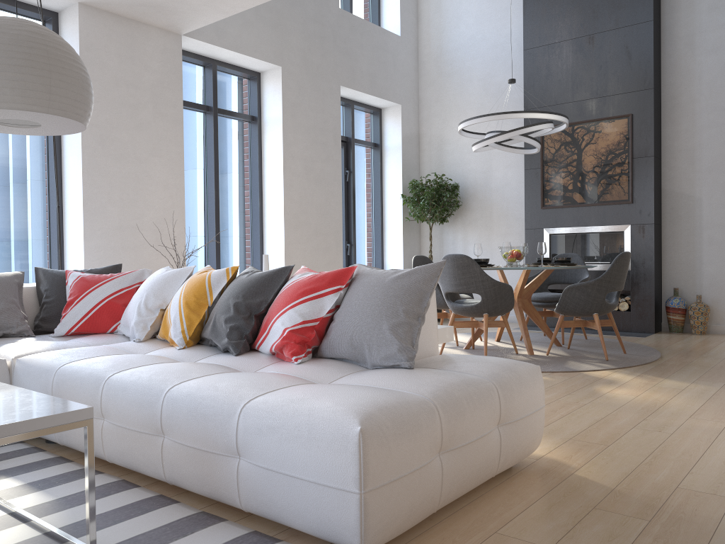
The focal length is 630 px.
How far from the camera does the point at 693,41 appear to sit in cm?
686

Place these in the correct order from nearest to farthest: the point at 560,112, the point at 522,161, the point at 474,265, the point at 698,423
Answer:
the point at 698,423 < the point at 474,265 < the point at 560,112 < the point at 522,161

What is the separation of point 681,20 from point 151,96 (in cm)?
569

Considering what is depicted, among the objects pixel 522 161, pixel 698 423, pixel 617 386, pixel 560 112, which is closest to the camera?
pixel 698 423

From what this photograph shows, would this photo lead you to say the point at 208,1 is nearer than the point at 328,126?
Yes

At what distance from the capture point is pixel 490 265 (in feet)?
17.7

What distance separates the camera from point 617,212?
7.09 metres

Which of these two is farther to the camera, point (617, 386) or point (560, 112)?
point (560, 112)

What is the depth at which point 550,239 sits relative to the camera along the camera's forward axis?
24.9ft

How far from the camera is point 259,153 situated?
7.15m

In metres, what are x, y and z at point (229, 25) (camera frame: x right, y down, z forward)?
(-1.35, -2.50, 6.38)

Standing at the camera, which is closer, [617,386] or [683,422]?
[683,422]

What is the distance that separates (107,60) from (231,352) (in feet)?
12.0

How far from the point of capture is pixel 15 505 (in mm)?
2159

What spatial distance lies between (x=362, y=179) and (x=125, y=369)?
257 inches

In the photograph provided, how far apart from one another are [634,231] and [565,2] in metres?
2.83

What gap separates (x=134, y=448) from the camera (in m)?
2.35

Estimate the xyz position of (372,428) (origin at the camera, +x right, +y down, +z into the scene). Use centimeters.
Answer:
(3, 43, 174)

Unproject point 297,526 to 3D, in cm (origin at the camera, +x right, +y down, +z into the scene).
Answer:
(-19, 75, 185)

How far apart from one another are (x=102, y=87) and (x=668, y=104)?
5.89 m

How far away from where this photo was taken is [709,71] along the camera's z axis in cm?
676

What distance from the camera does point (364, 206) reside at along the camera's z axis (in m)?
8.85

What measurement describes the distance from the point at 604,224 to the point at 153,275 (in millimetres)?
5386
